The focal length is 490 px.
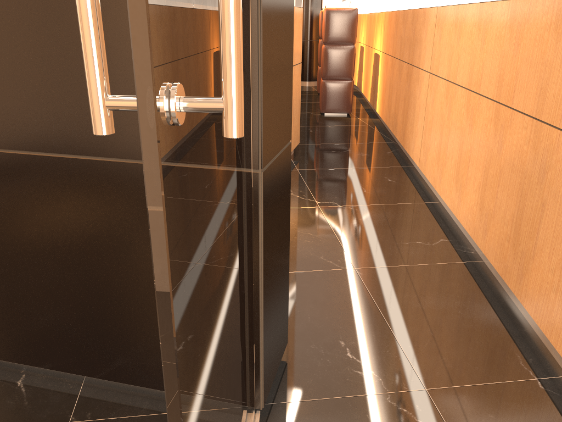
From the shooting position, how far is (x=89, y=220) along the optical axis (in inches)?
63.2

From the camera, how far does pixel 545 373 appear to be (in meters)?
2.00

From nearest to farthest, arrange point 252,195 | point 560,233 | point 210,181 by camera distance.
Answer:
point 210,181
point 252,195
point 560,233

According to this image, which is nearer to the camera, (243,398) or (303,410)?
(243,398)

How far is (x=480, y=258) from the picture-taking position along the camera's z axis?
296cm

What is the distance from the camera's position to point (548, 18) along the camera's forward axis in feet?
6.95

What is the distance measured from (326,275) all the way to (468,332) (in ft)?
2.67

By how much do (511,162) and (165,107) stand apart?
2.33m

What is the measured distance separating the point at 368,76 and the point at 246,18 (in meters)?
7.33

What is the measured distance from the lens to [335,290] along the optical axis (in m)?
2.59

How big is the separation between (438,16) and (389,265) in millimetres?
2225

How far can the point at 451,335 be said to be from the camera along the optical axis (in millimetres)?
2235

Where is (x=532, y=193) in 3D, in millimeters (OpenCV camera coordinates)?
(1146, -81, 2221)

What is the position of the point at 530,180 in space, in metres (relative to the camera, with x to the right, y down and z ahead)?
(1.15, -0.14, 2.24)

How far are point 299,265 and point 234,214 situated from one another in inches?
72.4

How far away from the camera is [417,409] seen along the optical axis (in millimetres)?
1809

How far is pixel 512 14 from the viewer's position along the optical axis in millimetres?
2489

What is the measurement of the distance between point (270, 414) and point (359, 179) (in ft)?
9.59

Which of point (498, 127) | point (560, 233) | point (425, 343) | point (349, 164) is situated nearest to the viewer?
point (560, 233)

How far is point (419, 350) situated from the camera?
2.13 m

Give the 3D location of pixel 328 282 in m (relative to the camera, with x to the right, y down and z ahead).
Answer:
(0.26, 0.39, 2.68)

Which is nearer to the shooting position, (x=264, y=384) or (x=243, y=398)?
(x=243, y=398)
